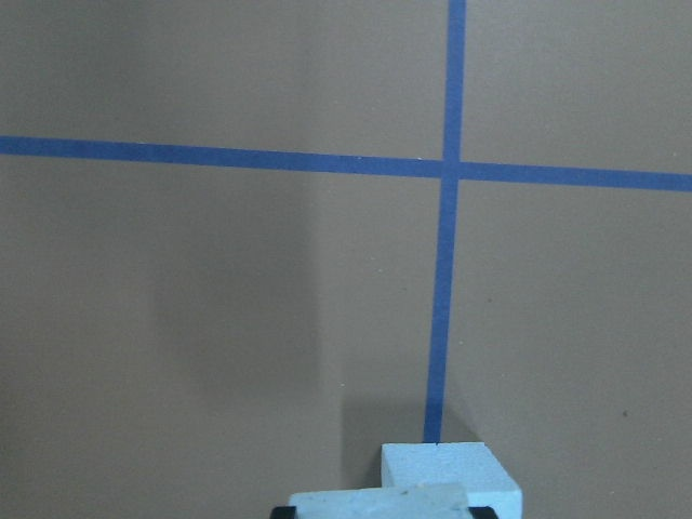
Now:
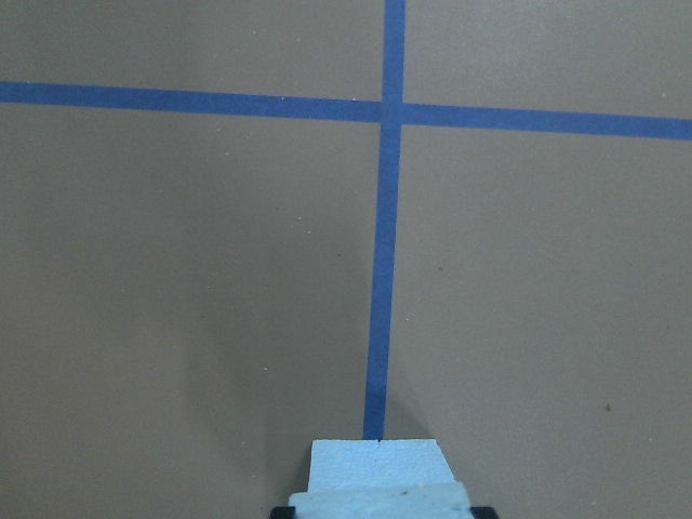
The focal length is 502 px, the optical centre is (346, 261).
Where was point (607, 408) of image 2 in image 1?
[624, 414]
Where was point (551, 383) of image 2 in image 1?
[579, 394]
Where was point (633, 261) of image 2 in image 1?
[647, 292]
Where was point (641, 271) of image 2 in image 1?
[654, 301]
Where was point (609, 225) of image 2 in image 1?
[627, 263]
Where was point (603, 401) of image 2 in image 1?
[621, 409]
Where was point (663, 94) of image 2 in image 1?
[674, 153]
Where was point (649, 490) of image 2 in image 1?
[658, 482]
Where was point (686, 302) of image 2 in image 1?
[690, 326]
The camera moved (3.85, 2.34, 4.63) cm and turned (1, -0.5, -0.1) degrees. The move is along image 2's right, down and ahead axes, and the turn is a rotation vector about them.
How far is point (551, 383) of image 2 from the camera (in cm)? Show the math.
In image 1: (579, 394)
Lens distortion: small
Corrected for the turn = (579, 394) rotated by (-1, 0.5, 0.1) degrees = (585, 404)
Parallax in x = 585 - 551 = 34 px
Pixels from centre = 585 - 346 = 239 px
Depth = (focal length * move right - pixels from centre * move ahead) / parallax = (502 * 3.85 - 239 * 4.63) / 34 = (1932.7 - 1106.57) / 34 = 826.13 / 34 = 24.3 cm
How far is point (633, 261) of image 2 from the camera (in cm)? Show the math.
In image 1: (647, 292)
Lens distortion: small
Corrected for the turn = (647, 292) rotated by (-1, 0.5, 0.1) degrees = (653, 302)
Parallax in y = 302 - 261 = 41 px
Pixels from centre = 302 - 261 = 41 px
Depth = (focal length * move down - pixels from centre * move ahead) / parallax = (502 * 2.34 - 41 * 4.63) / 41 = (1174.68 - 189.83) / 41 = 984.85 / 41 = 24.0 cm
